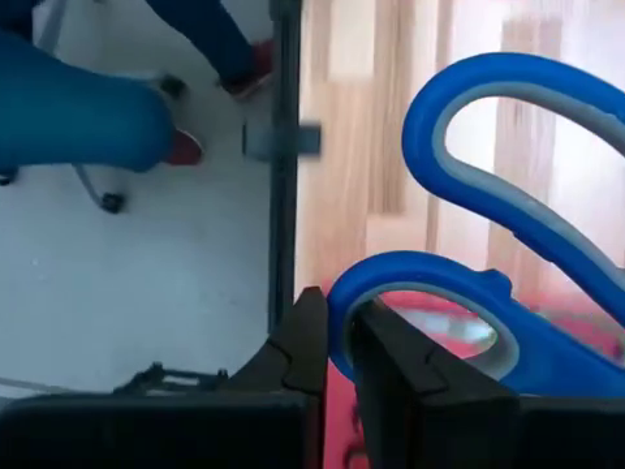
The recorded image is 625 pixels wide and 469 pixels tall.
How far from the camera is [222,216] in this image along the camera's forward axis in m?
1.232

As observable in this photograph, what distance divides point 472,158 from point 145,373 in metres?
0.473

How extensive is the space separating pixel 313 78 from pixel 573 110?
0.252 m

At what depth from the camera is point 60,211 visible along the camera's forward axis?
1319 millimetres

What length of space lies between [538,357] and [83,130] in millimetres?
696

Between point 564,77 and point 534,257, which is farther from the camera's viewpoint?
point 534,257

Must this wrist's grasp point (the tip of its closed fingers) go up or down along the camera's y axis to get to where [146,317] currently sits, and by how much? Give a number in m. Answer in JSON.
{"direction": "down", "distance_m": 0.240}

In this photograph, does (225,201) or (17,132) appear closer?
(17,132)

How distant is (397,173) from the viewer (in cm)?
31.5

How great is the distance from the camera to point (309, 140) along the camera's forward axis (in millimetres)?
320

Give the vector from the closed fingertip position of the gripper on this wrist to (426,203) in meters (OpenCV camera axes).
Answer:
(0.076, -0.042, 0.205)

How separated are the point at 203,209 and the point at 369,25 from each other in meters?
1.005

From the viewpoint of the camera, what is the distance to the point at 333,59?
12.32 inches

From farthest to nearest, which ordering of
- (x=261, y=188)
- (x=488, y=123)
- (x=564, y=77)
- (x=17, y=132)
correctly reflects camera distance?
(x=261, y=188) > (x=17, y=132) > (x=488, y=123) > (x=564, y=77)

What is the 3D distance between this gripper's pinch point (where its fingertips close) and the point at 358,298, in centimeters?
1.4

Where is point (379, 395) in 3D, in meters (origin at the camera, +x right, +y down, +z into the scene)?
(0.012, 0.028, 0.075)

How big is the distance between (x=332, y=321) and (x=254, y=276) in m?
1.151

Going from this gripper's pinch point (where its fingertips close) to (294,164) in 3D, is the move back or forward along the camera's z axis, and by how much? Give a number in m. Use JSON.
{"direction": "forward", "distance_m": 0.214}

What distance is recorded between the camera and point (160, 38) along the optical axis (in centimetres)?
120.1

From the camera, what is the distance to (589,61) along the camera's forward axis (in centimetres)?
28.9

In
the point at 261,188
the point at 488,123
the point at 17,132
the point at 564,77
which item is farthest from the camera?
the point at 261,188

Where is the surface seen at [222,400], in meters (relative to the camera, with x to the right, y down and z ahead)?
(-0.008, 0.014, 0.035)

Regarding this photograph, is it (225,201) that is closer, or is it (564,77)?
(564,77)

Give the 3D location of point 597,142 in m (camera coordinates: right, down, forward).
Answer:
(0.195, -0.063, 0.294)

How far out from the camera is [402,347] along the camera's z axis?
7.3 centimetres

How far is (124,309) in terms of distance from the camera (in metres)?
1.318

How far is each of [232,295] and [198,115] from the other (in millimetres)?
532
